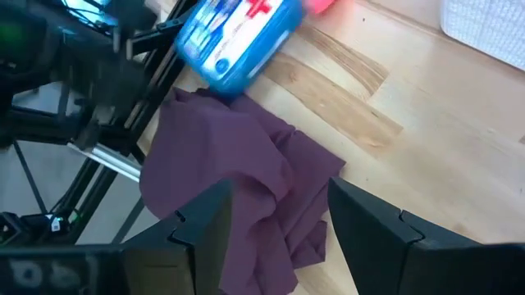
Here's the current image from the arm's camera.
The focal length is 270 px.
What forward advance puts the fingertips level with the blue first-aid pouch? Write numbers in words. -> Two hundred seventy-three millimetres.
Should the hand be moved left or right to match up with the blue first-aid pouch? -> Left.
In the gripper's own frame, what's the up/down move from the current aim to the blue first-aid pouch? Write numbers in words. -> Up by seventy-six millimetres.
